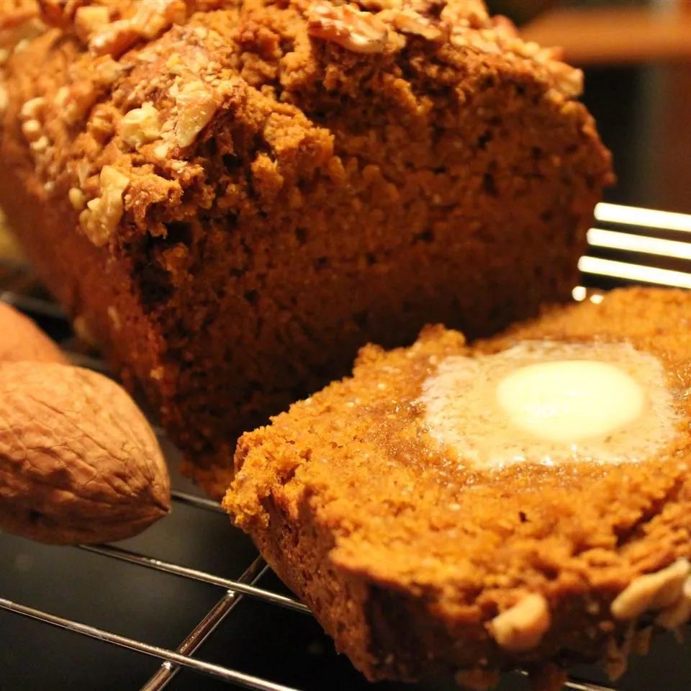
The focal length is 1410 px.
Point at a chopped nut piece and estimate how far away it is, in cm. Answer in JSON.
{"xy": [105, 206], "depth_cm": 27.7}
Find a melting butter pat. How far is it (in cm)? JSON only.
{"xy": [551, 405], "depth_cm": 26.8}
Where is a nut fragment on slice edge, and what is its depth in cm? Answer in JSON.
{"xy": [522, 624], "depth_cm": 22.4}
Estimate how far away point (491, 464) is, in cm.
25.7
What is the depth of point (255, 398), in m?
0.309
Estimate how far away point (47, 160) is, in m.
0.310
